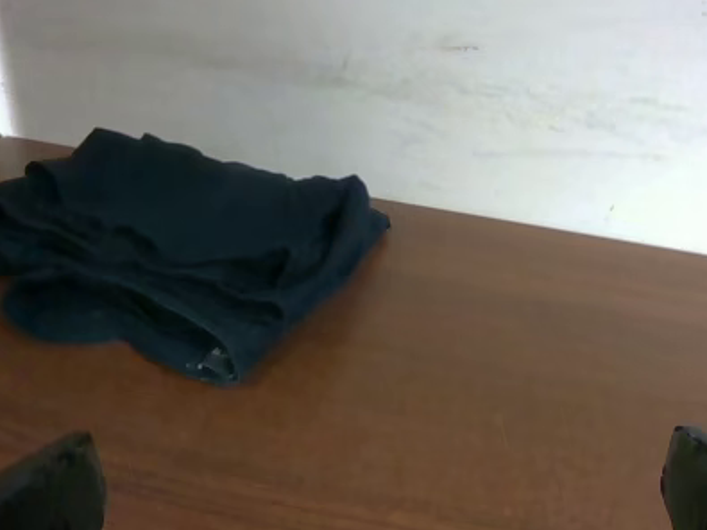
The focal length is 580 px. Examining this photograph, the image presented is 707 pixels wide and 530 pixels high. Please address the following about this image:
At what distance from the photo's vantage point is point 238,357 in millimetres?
355

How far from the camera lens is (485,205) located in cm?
61.8

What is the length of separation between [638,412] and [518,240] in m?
0.242

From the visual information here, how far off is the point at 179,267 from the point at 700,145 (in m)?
0.488

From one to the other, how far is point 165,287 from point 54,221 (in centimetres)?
11.5

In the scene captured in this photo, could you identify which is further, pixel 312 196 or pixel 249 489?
pixel 312 196

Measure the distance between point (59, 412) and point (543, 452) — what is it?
27.8cm

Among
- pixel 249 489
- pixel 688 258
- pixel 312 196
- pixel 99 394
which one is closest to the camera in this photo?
pixel 249 489

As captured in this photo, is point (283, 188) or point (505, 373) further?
point (283, 188)

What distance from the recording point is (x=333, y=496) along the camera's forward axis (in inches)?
11.84

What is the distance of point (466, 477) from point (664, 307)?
28.2 centimetres

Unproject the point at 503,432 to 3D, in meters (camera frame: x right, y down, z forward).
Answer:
(0.091, 0.101, 0.347)

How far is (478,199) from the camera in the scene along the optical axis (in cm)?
61.7

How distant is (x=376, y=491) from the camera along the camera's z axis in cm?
30.6

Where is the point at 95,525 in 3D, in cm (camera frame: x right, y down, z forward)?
(-4.1, 4.2, 9.6)

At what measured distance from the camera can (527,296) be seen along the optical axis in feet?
1.597

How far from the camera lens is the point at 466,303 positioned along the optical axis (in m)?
0.471

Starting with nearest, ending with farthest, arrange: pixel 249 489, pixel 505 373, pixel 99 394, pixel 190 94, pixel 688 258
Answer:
pixel 249 489 < pixel 99 394 < pixel 505 373 < pixel 688 258 < pixel 190 94

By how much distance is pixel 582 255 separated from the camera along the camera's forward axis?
0.562 m

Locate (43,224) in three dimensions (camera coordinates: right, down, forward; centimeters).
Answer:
(-21.6, -2.8, 41.9)

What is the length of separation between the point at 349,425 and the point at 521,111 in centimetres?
37.1

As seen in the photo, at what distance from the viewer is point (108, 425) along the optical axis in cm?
33.2

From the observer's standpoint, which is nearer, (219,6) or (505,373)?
(505,373)
